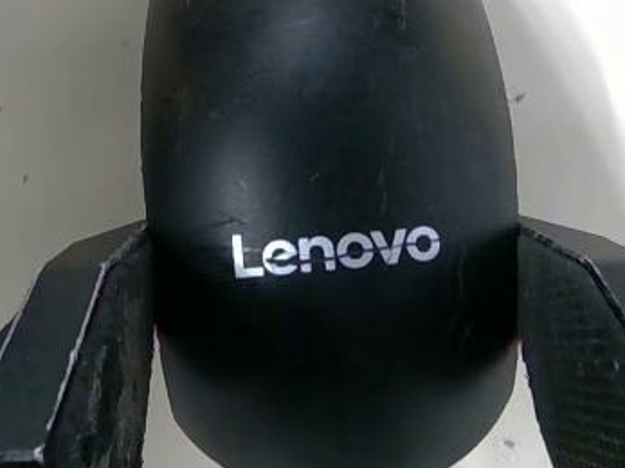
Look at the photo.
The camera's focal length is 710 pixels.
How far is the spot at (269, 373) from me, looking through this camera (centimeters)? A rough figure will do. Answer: 9 cm.
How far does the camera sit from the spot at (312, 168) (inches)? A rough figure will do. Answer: 3 in.
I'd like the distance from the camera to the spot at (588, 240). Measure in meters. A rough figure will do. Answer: 0.09 m.
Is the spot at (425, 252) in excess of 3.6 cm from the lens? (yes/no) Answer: Yes.
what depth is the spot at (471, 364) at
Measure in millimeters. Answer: 91 mm.
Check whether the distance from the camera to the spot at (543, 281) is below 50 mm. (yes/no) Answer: No.
